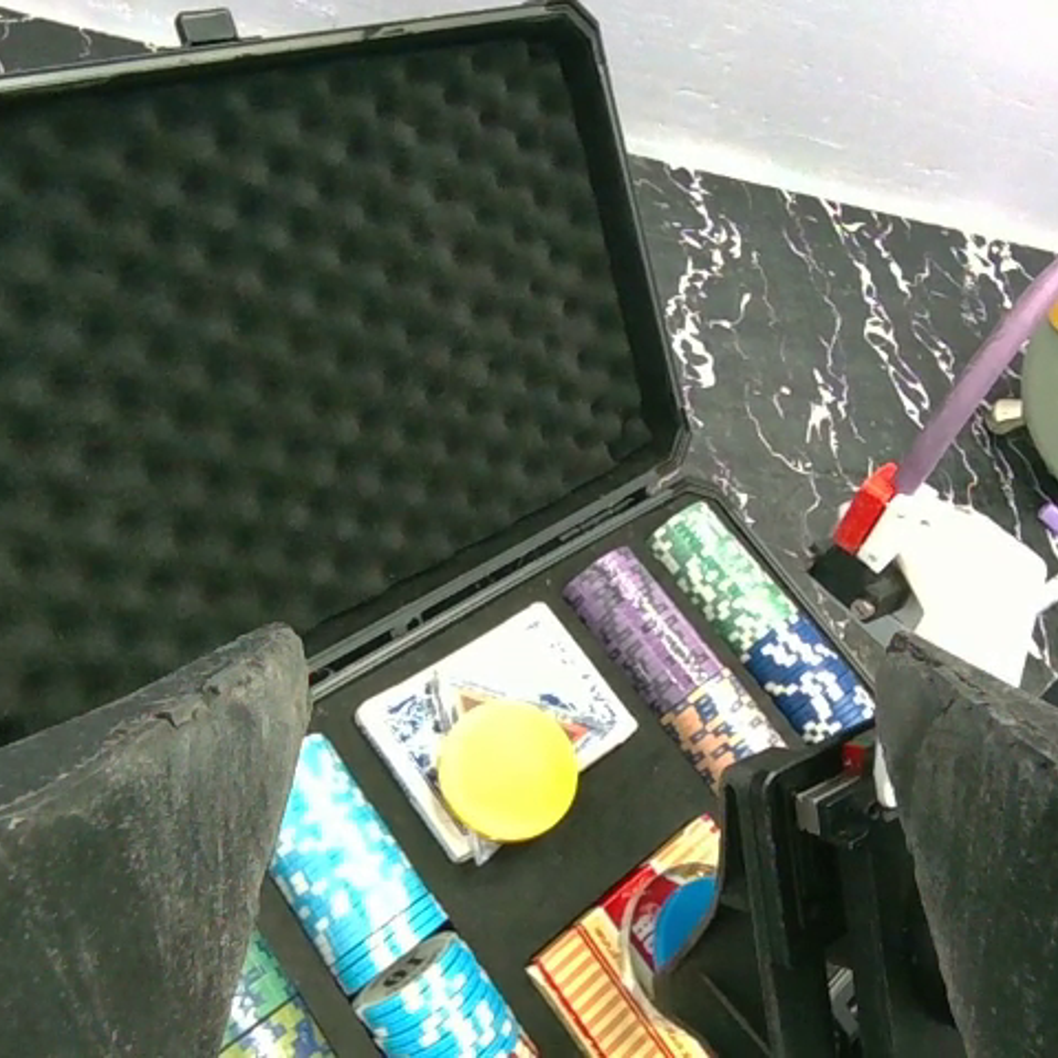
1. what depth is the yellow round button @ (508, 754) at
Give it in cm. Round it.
34 centimeters
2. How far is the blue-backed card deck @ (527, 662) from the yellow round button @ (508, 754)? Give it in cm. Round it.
5 centimeters
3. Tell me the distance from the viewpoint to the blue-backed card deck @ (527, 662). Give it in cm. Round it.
38 centimeters
